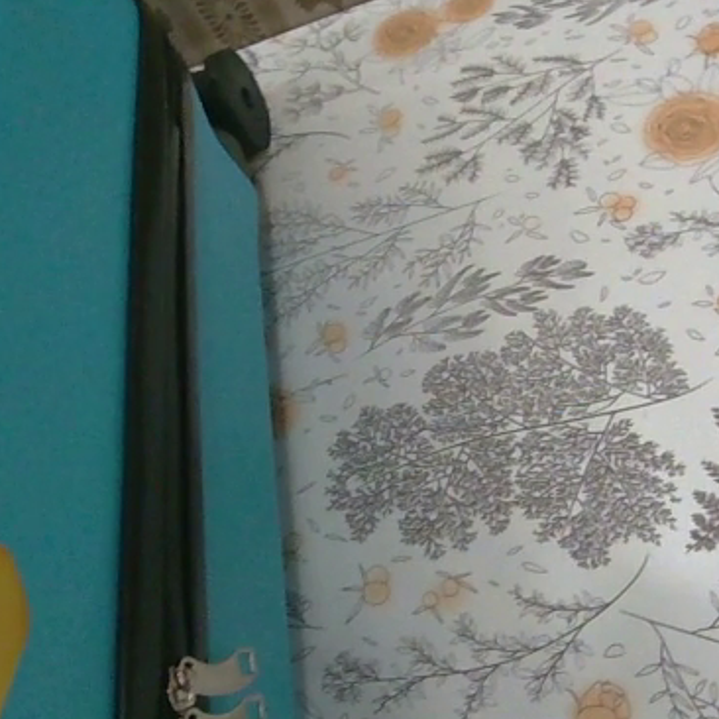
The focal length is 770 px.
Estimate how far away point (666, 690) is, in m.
0.253
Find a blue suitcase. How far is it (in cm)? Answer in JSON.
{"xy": [12, 336], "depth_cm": 19.1}
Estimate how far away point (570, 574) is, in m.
0.281
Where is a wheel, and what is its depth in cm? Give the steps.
Pixel: (230, 97)
Edge pixels: (210, 55), (259, 153)
Span in the image = √((259 - 210)² + (153 - 55)²) = 110 px
True span ≈ 5.8 cm
Depth = focal length · true span / span in the image = 770 · 5.8 / 110 = 40.6 cm
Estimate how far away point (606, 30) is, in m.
0.403
